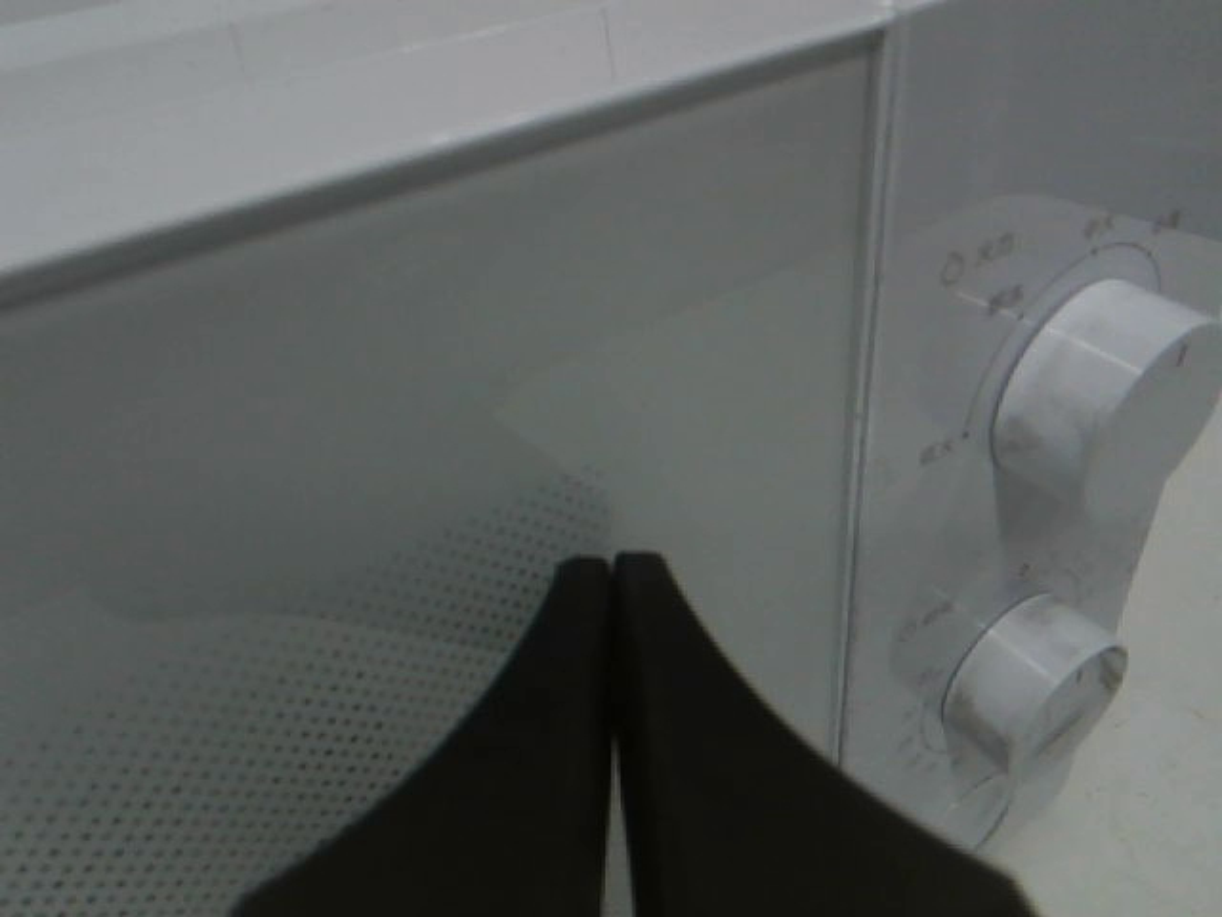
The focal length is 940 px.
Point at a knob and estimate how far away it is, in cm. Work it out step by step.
Position in the image: (1110, 396)
Opposite edges: (1060, 495), (1159, 297)
Size in the image = √((1159 − 1060)² + (495 − 297)²) = 221 px
Real size ≈ 3.1 cm
Depth = focal length × real size ÷ size in the image = 940 × 3.1 ÷ 221 = 13.2 cm
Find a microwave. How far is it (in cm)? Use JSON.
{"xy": [405, 306], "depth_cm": 9.1}
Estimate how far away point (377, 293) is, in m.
0.089
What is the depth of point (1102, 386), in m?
0.129
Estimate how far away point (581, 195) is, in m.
0.095
